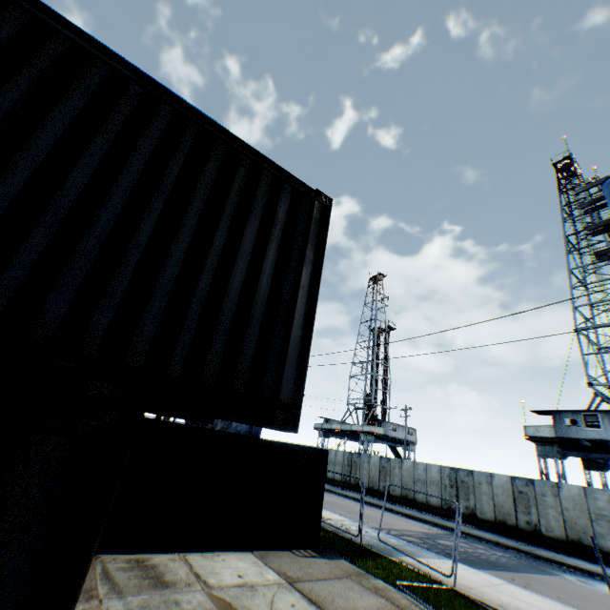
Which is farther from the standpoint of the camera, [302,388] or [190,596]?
[190,596]

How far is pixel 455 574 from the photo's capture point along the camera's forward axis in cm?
896

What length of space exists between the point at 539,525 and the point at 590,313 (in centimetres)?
2221

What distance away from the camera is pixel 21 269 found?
6.90 ft

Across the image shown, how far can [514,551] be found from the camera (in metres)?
15.8

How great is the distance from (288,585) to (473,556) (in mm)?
11078

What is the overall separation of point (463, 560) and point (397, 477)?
14.3 metres

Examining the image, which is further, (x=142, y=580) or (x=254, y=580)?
(x=254, y=580)

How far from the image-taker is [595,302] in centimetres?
2558

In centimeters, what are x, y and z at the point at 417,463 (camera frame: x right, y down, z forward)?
(928, 1303, 2505)

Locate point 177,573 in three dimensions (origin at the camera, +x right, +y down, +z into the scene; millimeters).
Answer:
(-2826, 5959, 6773)

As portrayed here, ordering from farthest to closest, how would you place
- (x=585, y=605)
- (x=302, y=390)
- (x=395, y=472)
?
(x=395, y=472) > (x=585, y=605) > (x=302, y=390)

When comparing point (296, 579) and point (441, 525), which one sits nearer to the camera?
point (296, 579)

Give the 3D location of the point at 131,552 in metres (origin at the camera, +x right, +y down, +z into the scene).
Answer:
(-4.22, 6.00, 7.39)

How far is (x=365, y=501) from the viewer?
24250 millimetres

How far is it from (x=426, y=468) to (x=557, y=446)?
933 centimetres

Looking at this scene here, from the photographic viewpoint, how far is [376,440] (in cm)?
4194

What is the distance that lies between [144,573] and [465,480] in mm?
22355

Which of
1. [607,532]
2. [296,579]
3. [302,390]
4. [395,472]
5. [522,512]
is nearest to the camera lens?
[302,390]

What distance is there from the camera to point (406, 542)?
509 inches

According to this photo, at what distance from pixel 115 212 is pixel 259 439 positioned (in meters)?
9.09

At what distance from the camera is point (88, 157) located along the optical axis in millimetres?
2551

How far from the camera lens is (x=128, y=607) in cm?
524
